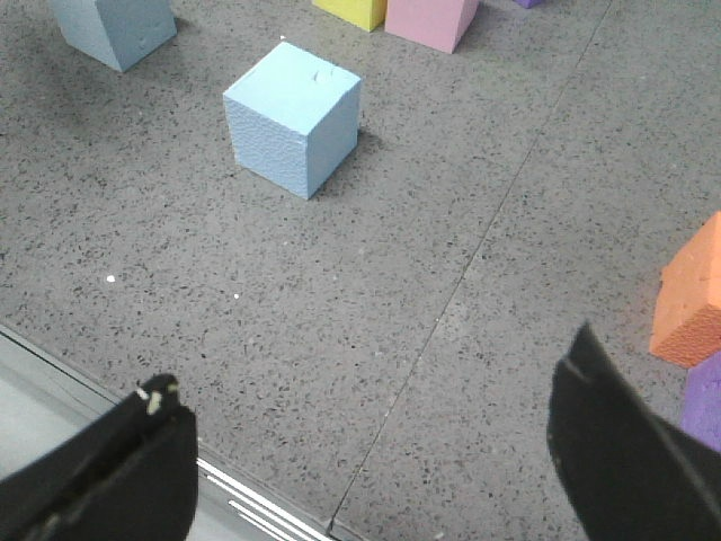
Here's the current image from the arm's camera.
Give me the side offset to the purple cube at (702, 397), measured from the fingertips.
17.0 cm to the right.
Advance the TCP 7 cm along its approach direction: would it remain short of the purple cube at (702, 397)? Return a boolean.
True
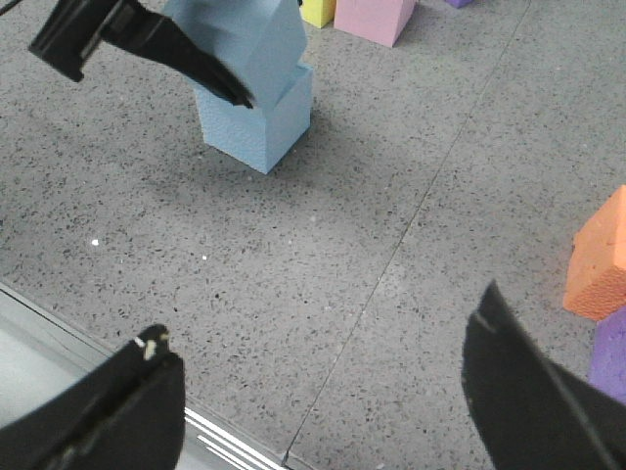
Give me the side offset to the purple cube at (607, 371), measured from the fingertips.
16.3 cm to the right.
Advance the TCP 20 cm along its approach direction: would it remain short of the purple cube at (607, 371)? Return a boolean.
False
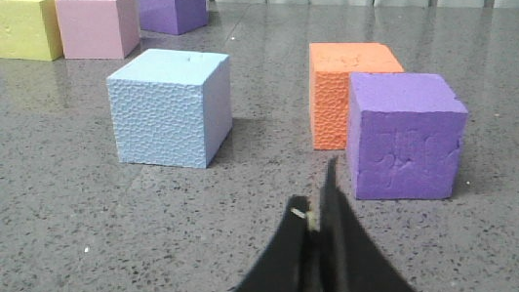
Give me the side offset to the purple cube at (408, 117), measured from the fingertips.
5.0 cm to the right.
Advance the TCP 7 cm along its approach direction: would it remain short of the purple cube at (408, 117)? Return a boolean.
True
